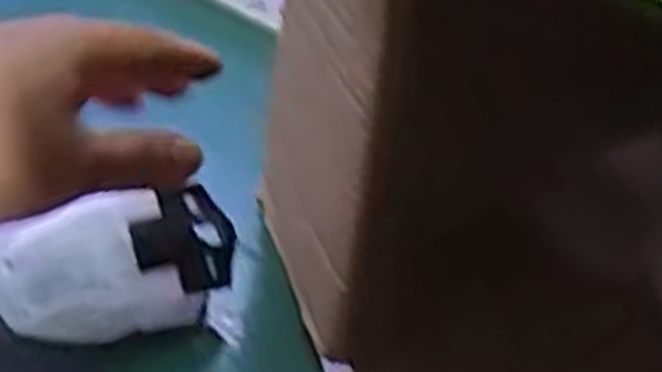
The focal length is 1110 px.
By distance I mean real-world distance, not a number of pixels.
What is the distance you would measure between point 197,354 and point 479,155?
174 mm

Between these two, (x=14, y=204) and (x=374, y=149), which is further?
(x=374, y=149)

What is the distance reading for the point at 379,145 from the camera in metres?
0.473

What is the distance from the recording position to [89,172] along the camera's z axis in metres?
0.350

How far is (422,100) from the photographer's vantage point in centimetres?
47.0

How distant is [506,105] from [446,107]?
30 mm

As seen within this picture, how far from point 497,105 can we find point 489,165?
3.0 centimetres

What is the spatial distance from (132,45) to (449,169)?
177mm

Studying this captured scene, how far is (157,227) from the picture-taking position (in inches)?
20.42

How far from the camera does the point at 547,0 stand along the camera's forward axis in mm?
465

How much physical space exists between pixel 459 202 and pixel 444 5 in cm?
9.9

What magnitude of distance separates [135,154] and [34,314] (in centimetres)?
17.4

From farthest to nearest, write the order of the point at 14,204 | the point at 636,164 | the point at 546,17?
the point at 636,164, the point at 546,17, the point at 14,204

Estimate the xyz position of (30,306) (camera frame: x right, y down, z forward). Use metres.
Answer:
(-0.135, 0.054, 0.501)

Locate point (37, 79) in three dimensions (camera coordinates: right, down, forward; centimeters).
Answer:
(-8.8, -3.2, 33.0)

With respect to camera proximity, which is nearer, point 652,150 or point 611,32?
point 611,32

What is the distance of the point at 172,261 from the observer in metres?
0.529

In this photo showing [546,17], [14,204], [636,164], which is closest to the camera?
[14,204]

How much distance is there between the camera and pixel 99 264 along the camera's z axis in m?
0.512

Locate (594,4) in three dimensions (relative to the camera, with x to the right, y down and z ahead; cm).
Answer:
(11.3, -7.8, 47.5)

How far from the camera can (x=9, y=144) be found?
1.052 feet

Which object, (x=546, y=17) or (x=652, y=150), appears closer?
(x=546, y=17)

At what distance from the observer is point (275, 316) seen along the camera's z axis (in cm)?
58.1
